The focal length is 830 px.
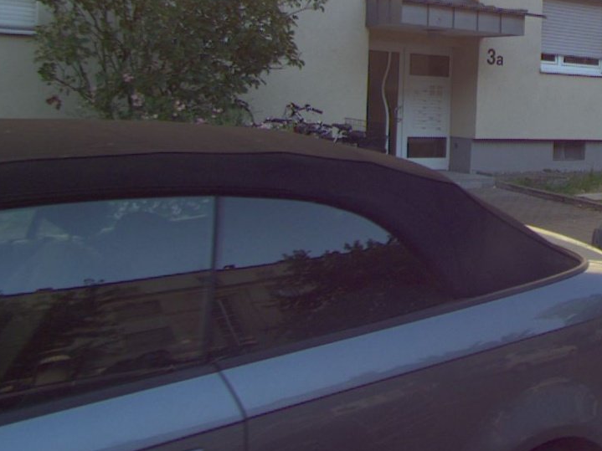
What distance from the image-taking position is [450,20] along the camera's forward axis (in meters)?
11.6

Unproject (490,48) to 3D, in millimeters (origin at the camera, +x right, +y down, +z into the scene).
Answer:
(3075, -2763, 13141)

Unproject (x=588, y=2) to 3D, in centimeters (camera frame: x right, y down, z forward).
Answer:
(517, -387, 1419)

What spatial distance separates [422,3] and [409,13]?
0.27 m

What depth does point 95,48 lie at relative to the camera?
399 inches

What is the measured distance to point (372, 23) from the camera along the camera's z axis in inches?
493

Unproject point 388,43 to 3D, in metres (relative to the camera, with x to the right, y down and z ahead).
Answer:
(1.40, -2.81, 13.24)

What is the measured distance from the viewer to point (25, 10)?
34.8 ft

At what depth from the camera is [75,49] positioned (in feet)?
28.6

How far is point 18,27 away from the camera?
34.7ft

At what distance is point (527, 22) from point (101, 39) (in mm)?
6784

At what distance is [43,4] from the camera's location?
33.1 feet

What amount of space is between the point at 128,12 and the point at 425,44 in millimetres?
5678

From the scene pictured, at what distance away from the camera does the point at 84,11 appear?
34.6 feet

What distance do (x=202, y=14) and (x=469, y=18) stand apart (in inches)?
182

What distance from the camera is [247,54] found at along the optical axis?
370 inches
